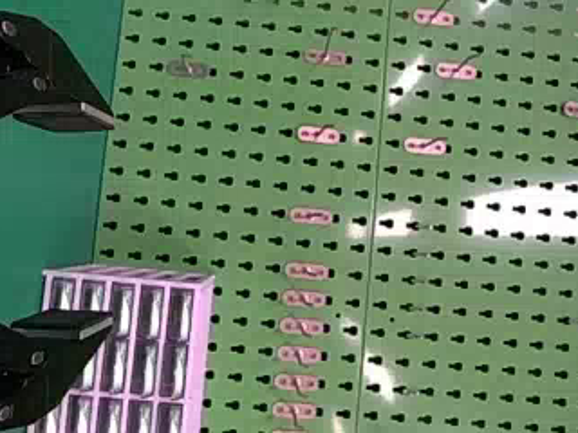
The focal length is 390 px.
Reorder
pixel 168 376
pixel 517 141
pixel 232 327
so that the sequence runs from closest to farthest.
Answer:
pixel 168 376 → pixel 232 327 → pixel 517 141

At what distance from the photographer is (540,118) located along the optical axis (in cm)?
74.7

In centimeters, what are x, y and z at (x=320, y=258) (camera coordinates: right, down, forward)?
(5.7, 7.7, 70.8)

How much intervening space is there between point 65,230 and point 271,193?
34.1cm

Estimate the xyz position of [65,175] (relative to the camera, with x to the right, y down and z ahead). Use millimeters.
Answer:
(-337, -62, 578)

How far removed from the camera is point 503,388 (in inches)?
28.15

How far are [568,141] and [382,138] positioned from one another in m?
0.357

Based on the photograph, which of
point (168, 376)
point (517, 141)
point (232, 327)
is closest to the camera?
point (168, 376)

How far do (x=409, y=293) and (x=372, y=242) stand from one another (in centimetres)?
11.3

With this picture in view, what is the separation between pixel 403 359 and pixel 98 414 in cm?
51.3

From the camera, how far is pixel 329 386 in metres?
0.696

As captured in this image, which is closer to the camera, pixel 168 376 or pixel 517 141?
pixel 168 376

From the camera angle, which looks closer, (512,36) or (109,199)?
(109,199)

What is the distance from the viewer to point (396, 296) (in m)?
0.713

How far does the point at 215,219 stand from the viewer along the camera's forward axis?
0.700m

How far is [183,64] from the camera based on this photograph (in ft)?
2.340

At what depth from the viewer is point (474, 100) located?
754 mm

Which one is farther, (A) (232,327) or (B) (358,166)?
(B) (358,166)

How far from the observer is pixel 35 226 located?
51.3 centimetres

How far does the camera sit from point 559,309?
0.730m

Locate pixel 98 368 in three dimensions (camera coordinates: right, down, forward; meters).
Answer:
(-0.264, 0.211, 0.527)

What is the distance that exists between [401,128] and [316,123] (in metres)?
0.159

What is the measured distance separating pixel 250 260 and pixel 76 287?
0.924ft
